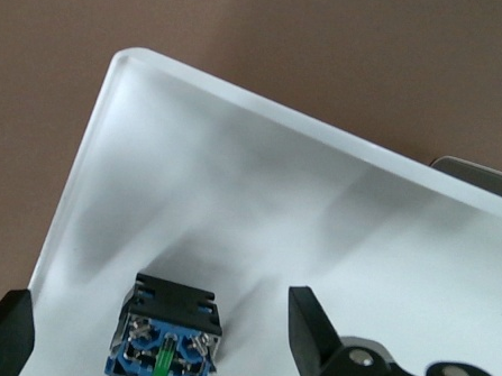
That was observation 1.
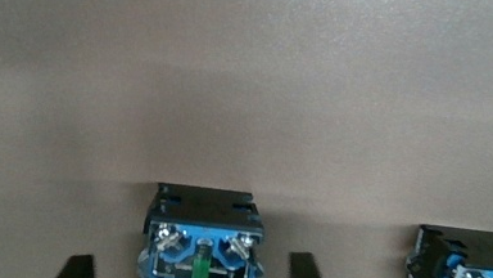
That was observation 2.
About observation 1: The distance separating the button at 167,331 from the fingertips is 13 mm.
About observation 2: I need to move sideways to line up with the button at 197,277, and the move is 3 mm to the right.
